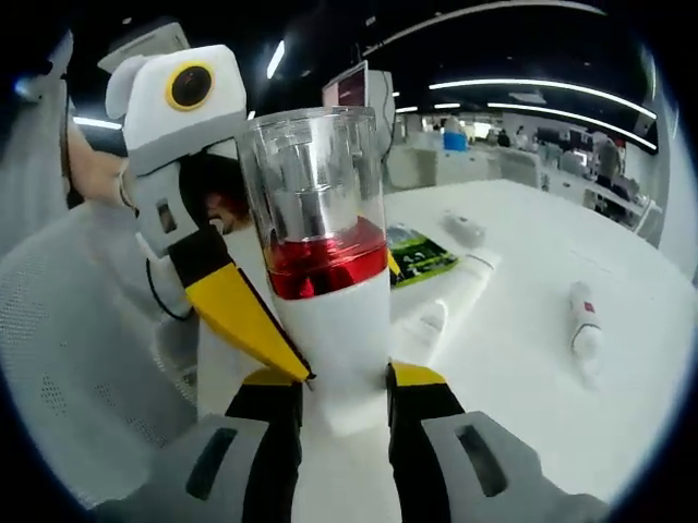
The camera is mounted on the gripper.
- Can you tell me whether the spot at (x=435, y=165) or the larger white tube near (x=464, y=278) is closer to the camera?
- The larger white tube near (x=464, y=278) is closer.
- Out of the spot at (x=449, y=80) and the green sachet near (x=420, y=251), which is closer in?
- The nearer one is the green sachet near (x=420, y=251).
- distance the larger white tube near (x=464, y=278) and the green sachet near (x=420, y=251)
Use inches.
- Roughly 4.3 in.
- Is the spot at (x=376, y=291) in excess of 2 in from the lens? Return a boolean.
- True
